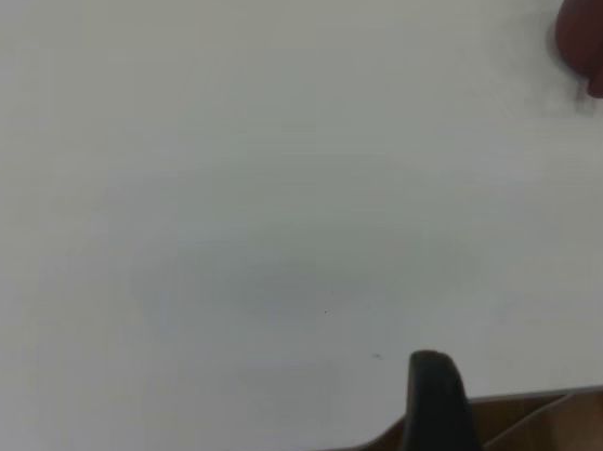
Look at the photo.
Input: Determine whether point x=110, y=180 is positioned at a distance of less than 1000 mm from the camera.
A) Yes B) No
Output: A
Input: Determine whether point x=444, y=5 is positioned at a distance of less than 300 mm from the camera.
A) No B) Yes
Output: A
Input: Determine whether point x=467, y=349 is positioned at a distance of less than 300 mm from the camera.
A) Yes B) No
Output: B
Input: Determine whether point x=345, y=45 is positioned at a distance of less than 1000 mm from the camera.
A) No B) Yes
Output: B
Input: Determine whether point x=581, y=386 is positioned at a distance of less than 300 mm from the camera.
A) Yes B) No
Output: B
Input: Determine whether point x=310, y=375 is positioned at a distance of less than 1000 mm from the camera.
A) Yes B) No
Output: A
